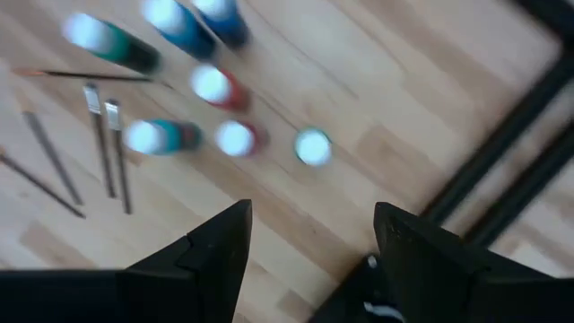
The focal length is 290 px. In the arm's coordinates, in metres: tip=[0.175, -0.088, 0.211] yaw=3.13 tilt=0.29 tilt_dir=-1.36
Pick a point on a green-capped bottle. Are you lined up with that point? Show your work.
Green-capped bottle: pixel (313, 146)
Where the gripper would land: (310, 164)
Error right in the image: about 0.001 m
Error up in the image: about 0.022 m
Image right, in the arm's axes = (cos(yaw), sin(yaw)) = (cos(3.13), sin(3.13)) = (-1.000, 0.012)
Image up, in the arm's axes = (-sin(yaw), cos(yaw)) = (-0.012, -1.000)
Move = error right * image right + error up * image up = 0.001 * (-1.000, 0.012) + 0.022 * (-0.012, -1.000) = (-0.001, -0.022) m
Goal = tip + move = (0.175, -0.088) + (-0.001, -0.022) = (0.174, -0.110) m
Length of the move = sqrt((-0.001)^2 + (-0.022)^2) = 0.022 m
Lined up (within 0.02 m)? 0.022 >= 0.02, so no
